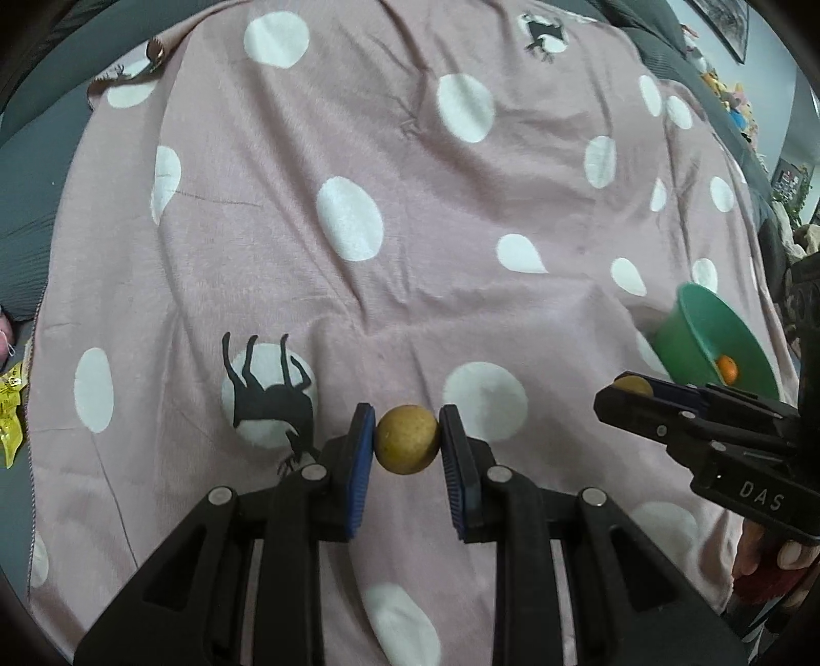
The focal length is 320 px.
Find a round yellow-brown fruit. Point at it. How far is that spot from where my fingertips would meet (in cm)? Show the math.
Where the fingertips would meet: pixel (409, 417), depth ~ 13.1 cm
Round yellow-brown fruit: pixel (408, 439), depth ~ 10.3 cm
Forward = object depth - fingertip depth = 10.3 - 13.1 = -2.8 cm
Right of the fingertips ~ 0.0 cm
Down from the fingertips ~ 0.1 cm
Straight-line distance = sqrt(forward**2 + right**2 + down**2) = sqrt((-2.8)**2 + 0.0**2 + 0.1**2) = 2.8 cm
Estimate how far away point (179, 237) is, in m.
0.17
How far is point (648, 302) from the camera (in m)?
0.35
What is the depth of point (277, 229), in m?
0.21
